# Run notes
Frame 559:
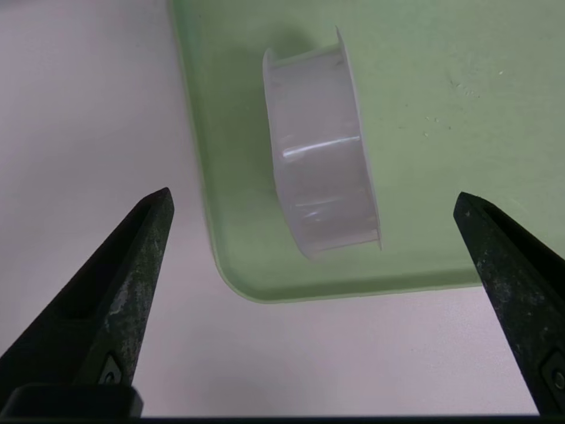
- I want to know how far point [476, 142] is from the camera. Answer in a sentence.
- The camera is 0.226 meters from point [476, 142].
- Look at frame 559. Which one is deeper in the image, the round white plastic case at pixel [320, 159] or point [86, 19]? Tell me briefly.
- Point [86, 19], by depth.
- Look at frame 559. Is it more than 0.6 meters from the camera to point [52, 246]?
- no
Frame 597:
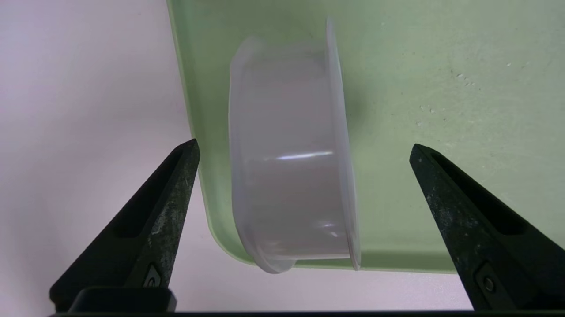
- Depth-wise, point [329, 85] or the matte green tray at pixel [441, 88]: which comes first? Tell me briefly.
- Point [329, 85], it seems.
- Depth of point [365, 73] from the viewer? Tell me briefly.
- About 0.166 meters from the camera.
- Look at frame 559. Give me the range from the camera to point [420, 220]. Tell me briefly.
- Maybe 0.238 meters.
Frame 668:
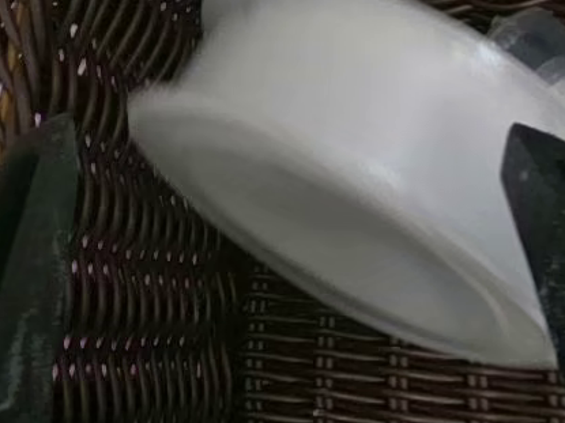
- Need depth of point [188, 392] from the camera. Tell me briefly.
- About 0.238 meters.
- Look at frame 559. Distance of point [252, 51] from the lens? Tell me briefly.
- Approximately 0.233 meters.
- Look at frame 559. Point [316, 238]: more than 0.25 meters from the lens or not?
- no
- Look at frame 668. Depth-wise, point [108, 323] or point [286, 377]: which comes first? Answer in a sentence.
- The closer one is point [108, 323].
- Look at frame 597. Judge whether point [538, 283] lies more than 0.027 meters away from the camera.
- yes
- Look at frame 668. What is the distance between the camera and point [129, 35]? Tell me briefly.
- 0.209 meters, roughly.
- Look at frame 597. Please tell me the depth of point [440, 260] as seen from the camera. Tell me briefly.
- 0.189 meters, roughly.
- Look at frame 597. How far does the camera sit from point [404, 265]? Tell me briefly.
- 0.194 meters from the camera.
